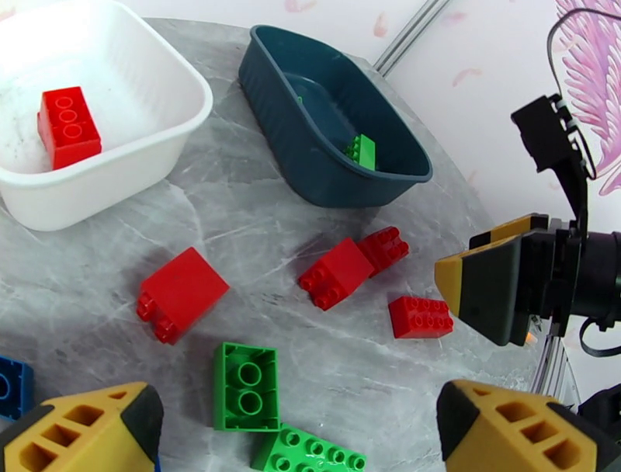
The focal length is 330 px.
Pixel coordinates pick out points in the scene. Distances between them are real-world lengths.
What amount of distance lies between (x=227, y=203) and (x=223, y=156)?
0.05m

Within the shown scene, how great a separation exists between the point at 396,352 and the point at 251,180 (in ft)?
0.61

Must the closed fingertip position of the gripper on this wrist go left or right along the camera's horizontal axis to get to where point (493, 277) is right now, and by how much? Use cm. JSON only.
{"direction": "right", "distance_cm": 10.1}

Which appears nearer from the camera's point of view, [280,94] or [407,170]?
[280,94]

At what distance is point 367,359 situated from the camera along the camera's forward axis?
232 millimetres

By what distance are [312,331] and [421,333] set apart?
101mm

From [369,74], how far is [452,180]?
28.1cm

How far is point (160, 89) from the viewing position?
0.721 ft

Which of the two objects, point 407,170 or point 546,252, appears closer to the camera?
point 546,252

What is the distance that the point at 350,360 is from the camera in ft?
0.73

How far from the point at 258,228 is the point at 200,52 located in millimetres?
264

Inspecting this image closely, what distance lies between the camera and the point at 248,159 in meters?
0.28

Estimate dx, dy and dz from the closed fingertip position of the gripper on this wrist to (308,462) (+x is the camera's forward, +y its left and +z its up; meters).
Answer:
(0.060, -0.002, -0.073)

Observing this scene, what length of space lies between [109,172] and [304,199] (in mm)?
171

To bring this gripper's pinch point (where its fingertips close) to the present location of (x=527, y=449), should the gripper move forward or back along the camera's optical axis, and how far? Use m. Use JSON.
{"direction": "back", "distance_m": 0.045}

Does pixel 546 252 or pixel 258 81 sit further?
pixel 258 81

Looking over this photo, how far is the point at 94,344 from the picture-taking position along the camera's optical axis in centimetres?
14.4

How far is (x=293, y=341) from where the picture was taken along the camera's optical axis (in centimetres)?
21.0

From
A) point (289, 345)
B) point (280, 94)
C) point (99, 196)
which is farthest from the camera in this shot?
point (280, 94)

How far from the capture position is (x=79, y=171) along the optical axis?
12.1cm

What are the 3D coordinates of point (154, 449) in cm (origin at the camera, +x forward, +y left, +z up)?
(8.0, 4.7, -6.6)

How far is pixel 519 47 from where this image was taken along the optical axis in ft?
1.45

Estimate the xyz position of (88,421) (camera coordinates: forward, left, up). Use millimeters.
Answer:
(67, 62, -52)

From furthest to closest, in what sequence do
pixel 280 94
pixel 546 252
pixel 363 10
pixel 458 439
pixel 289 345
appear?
pixel 363 10 > pixel 280 94 > pixel 289 345 > pixel 546 252 > pixel 458 439

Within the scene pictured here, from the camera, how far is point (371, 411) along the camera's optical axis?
209 millimetres

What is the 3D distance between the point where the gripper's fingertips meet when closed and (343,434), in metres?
0.13

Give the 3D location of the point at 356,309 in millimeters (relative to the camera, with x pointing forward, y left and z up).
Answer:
(252, -44, -52)
